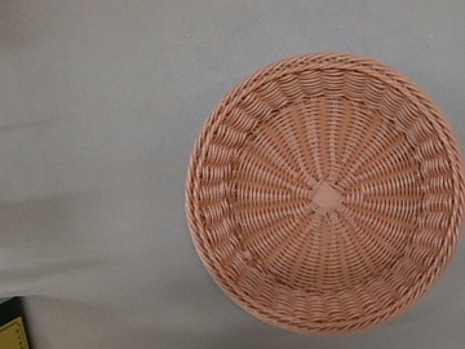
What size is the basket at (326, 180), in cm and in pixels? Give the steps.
Actual span ≈ 29.0 cm
Opposite edges: (325, 53), (325, 332)
Span in the image = 332 - 53 = 279 px
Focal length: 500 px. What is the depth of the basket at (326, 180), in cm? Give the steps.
Depth = focal length · actual span / span in the image = 500 · 29.0 / 279 = 52.0 cm
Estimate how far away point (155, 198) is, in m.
0.581
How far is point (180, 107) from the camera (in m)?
0.563
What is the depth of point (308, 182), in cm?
56.3
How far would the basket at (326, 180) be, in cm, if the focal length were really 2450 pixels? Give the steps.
Depth = focal length · actual span / span in the image = 2450 · 29.0 / 279 = 254.7 cm
